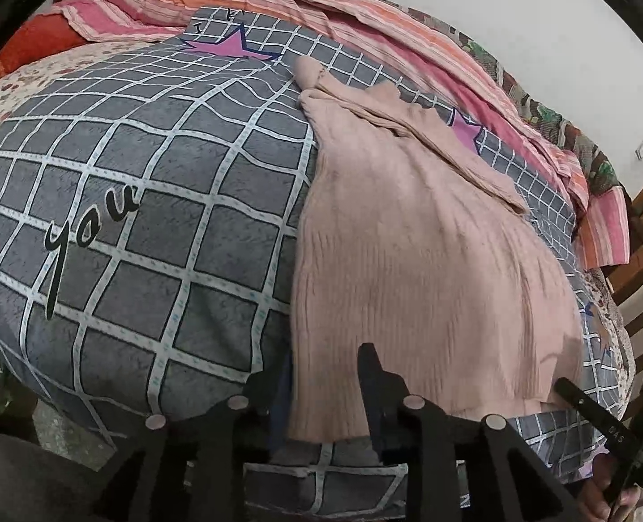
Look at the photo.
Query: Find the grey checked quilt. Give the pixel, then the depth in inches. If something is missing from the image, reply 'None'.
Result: <119, 220>, 4 inches
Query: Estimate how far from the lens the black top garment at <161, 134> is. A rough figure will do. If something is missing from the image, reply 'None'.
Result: None
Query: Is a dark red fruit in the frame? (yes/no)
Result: No.
